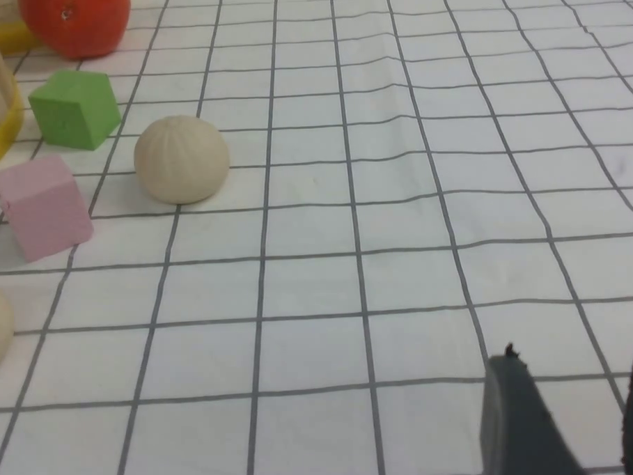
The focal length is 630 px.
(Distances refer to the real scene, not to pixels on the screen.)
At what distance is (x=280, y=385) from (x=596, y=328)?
0.138 metres

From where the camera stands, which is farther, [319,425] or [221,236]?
[221,236]

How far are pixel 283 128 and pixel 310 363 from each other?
18.6 centimetres

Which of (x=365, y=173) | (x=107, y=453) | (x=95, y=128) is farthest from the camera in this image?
(x=95, y=128)

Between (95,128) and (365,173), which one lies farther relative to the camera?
(95,128)

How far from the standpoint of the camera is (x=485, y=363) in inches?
10.23

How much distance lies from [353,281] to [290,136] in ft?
0.436

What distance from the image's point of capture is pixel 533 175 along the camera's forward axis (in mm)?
353

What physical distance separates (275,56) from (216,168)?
0.171 meters

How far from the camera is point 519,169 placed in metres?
0.357

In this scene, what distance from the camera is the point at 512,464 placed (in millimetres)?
77

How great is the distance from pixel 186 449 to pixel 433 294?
0.419 ft

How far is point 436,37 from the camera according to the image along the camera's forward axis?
487 millimetres

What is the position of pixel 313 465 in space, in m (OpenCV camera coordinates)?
(-0.001, 0.084, 0.232)

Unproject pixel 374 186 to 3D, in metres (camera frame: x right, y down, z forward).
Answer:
(0.033, -0.029, 0.354)

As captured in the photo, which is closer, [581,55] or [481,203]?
[481,203]

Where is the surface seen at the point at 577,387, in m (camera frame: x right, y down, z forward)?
(0.104, 0.060, 0.250)

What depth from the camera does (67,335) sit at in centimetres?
28.6

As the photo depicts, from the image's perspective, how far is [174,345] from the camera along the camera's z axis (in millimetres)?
278

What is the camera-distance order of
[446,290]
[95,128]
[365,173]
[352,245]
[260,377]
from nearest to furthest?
[260,377]
[446,290]
[352,245]
[365,173]
[95,128]

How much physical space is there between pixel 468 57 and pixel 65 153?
285 millimetres

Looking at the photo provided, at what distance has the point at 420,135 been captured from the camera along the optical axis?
0.389m

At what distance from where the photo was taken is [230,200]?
0.352 metres
